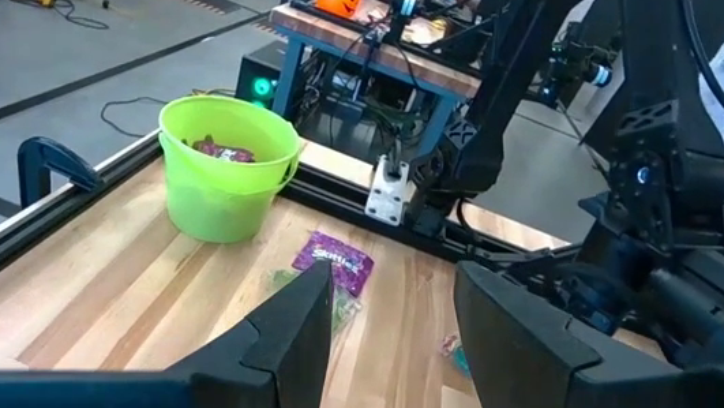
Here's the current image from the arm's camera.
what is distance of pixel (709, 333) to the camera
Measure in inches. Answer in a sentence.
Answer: From where the picture was taken, pixel (709, 333) is about 11.1 inches away.
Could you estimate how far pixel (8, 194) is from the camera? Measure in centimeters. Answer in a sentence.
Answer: From where the picture was taken, pixel (8, 194) is about 160.1 centimeters away.
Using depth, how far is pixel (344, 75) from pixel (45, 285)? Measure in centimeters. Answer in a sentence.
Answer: The distance separating pixel (344, 75) and pixel (45, 285) is roughly 255.9 centimeters.
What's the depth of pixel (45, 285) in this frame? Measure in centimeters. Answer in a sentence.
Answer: Pixel (45, 285) appears at a camera distance of 37.7 centimeters.
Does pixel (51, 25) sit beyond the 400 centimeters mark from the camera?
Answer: No.
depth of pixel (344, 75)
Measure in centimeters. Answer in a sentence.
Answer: The camera is separated from pixel (344, 75) by 277.6 centimeters.
